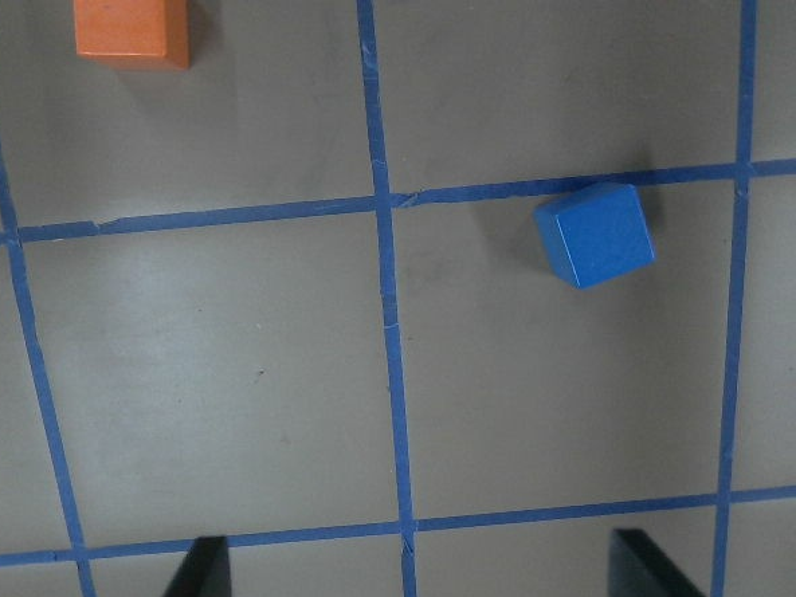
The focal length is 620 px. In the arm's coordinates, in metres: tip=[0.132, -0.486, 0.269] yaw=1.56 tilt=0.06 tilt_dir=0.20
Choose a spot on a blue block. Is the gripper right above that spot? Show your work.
Blue block: at (595, 234)
Going straight down, the gripper lands at: (381, 337)
Gap right in the image ≈ 0.125 m
Gap up in the image ≈ 0.069 m
Image right, in the arm's axes = (cos(yaw), sin(yaw)) = (cos(1.56), sin(1.56)) = (0.011, 1.000)
Image up, in the arm's axes = (-sin(yaw), cos(yaw)) = (-1.000, 0.011)
Move = gap right × image right + gap up × image up = 0.125 × (0.011, 1.000) + 0.069 × (-1.000, 0.011) = (-0.068, 0.126) m
Goal = tip + move = (0.132, -0.486) + (-0.068, 0.126) = (0.064, -0.360) m
Length of the move = √((-0.068)² + 0.126²) = 0.143 m
Lined up (within 0.02 m)? 0.143 ≥ 0.02, so no
